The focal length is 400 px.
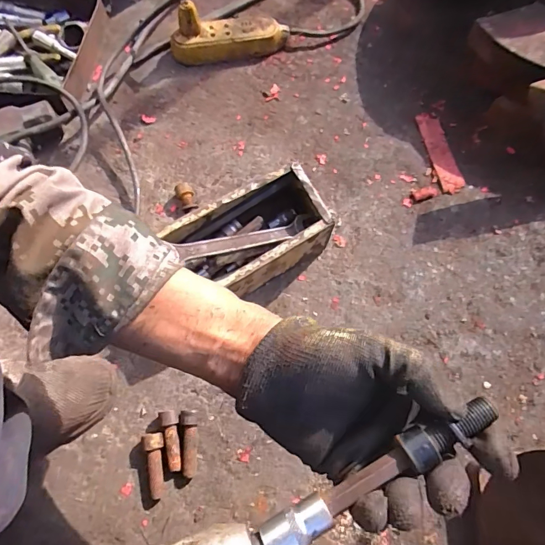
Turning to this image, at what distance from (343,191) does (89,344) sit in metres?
0.409

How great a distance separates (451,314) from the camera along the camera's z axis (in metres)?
0.514

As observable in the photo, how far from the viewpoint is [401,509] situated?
0.643 ft

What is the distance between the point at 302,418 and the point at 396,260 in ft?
1.128

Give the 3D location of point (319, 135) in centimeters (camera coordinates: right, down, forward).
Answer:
(7.1, -20.8, 61.3)

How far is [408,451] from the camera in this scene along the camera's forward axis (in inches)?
8.99

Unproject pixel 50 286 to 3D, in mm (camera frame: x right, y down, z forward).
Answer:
(-145, 9, 265)

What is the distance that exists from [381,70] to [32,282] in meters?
0.605

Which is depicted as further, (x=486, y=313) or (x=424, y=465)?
(x=486, y=313)

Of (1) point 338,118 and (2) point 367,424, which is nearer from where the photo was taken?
(2) point 367,424

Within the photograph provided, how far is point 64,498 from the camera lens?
443 millimetres

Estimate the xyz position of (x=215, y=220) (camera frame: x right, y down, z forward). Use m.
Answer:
(-0.072, -0.067, 0.516)

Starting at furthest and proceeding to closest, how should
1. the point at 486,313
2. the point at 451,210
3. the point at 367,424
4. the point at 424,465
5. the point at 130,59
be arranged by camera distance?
the point at 130,59
the point at 451,210
the point at 486,313
the point at 367,424
the point at 424,465

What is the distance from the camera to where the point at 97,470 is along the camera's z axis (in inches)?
17.83

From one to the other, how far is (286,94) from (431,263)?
13.43 inches

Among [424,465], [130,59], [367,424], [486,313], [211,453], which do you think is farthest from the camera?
[130,59]

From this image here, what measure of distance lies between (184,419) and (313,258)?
0.254m

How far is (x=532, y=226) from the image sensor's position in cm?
55.4

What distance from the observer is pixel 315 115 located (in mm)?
626

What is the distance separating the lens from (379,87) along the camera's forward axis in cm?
64.3

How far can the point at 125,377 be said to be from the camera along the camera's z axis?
0.491 metres

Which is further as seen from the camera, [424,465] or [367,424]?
[367,424]

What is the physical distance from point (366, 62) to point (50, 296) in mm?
607
